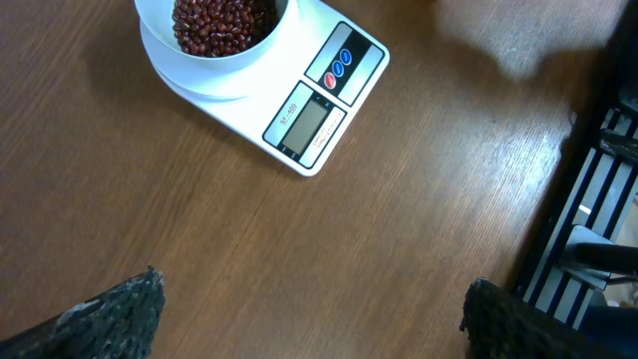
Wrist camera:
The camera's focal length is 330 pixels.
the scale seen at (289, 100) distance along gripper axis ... 23.7 centimeters
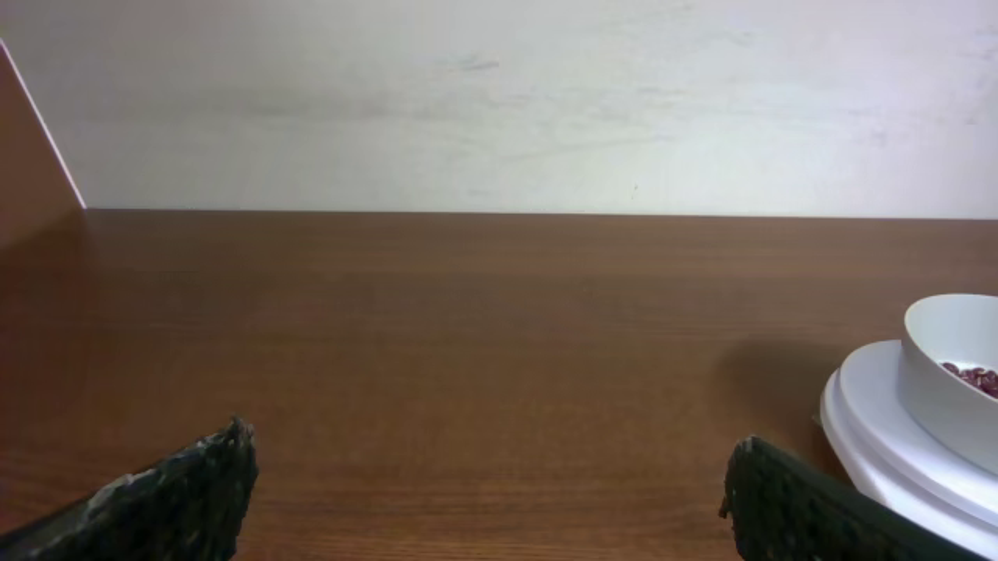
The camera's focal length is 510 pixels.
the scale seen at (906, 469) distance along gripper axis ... 11.7 centimeters
